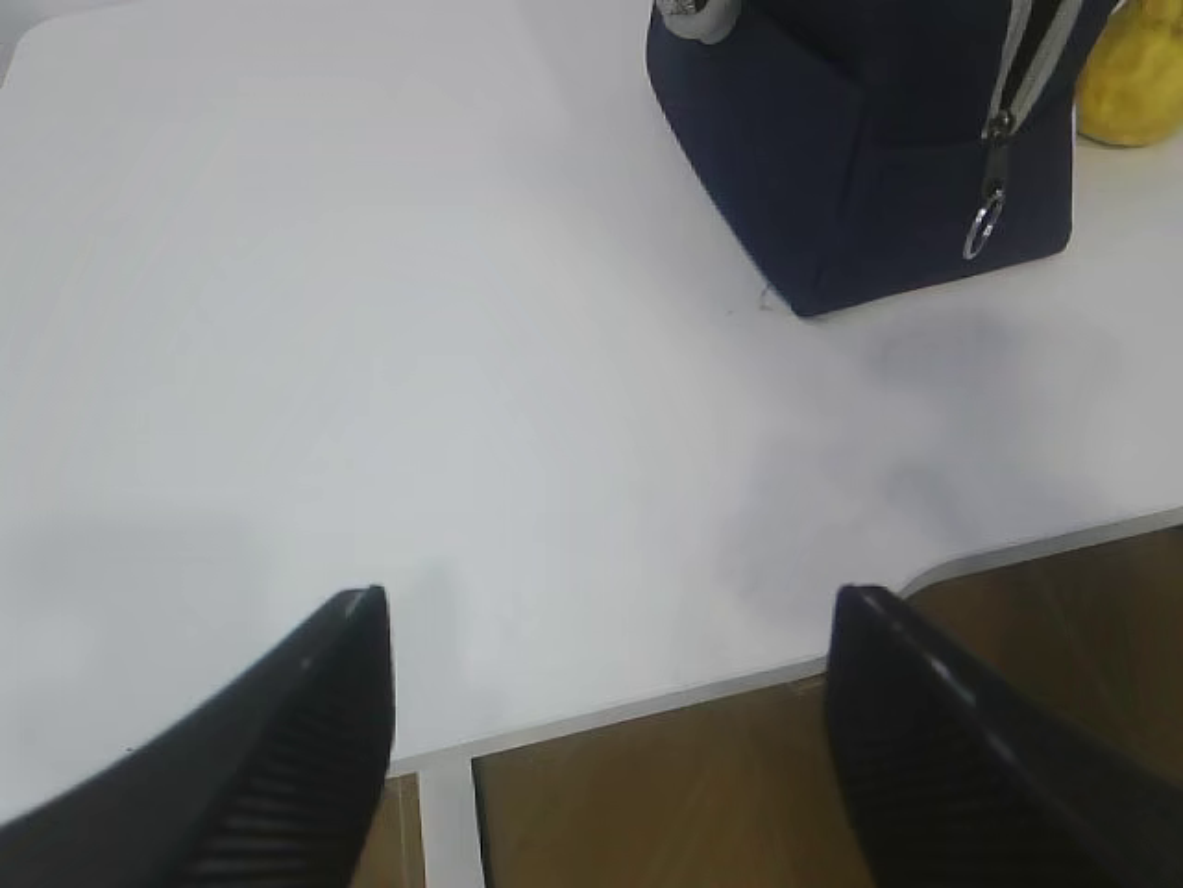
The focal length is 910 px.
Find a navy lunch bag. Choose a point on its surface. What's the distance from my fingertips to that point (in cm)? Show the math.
Where the fingertips would meet: pixel (609, 654), depth ≈ 12.0 cm
Navy lunch bag: pixel (869, 150), depth ≈ 34.8 cm
Forward = object depth − fingertip depth = 34.8 − 12.0 = 22.8 cm
Right of the fingertips ≈ 10.3 cm
Down from the fingertips ≈ -13.2 cm
Total distance = √(forward² + right² + down²) = √(22.8² + 10.3² + (-13.2)²) = 28.3 cm
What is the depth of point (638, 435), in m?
0.406
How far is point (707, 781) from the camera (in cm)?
101.8
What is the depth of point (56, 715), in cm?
35.4
